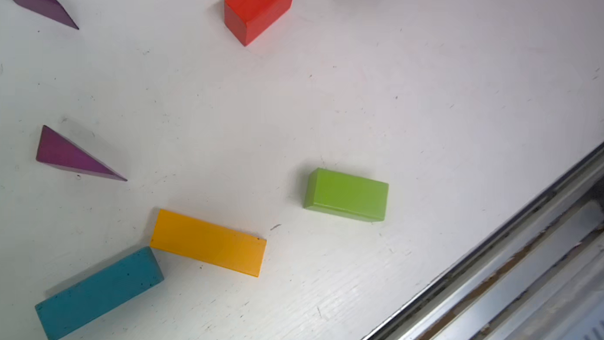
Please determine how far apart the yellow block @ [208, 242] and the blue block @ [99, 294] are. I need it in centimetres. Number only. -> 8.9
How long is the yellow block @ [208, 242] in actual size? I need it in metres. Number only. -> 0.090
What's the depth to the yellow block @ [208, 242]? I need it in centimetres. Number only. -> 23.4
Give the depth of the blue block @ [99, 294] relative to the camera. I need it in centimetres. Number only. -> 22.4
